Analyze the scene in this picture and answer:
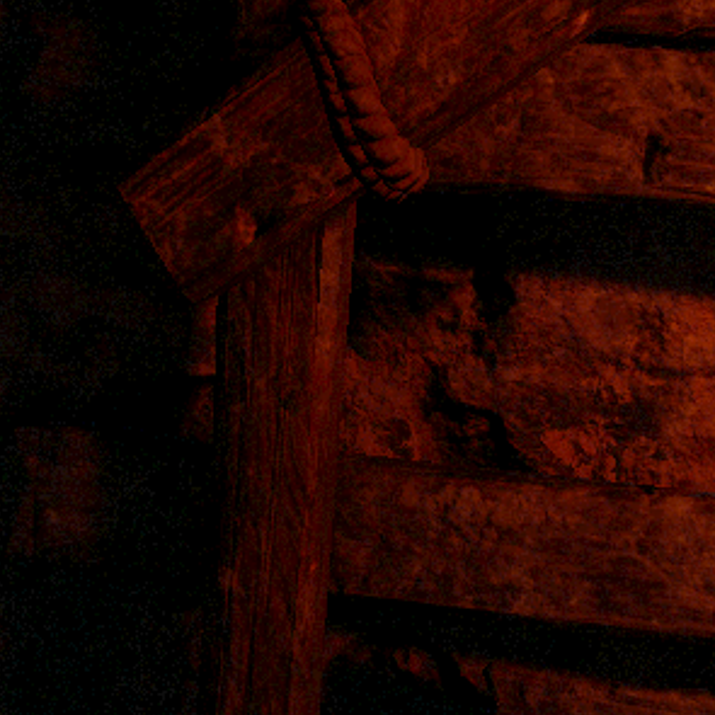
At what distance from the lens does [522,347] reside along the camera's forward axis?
1.63 metres

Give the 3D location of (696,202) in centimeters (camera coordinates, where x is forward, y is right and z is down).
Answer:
(119, 54, -25)

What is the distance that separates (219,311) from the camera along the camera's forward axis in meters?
1.12

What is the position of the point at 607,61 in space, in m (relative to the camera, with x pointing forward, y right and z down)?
(1.15, 0.39, -0.47)

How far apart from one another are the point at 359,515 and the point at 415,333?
44cm

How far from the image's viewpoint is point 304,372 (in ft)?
3.58

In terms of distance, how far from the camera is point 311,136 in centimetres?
88

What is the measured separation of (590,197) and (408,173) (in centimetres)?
46

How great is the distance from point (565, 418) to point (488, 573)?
471 millimetres

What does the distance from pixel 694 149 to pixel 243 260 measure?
0.73 meters

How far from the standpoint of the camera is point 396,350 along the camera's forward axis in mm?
1623

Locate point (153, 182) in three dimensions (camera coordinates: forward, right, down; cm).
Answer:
(91, -24, -22)

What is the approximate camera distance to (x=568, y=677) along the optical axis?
1372mm

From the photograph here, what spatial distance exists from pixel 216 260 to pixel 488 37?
0.41m

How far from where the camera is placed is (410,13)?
85 cm

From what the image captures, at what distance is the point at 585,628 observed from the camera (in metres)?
1.34

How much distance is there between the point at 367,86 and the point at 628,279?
934mm

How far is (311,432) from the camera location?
3.63 ft
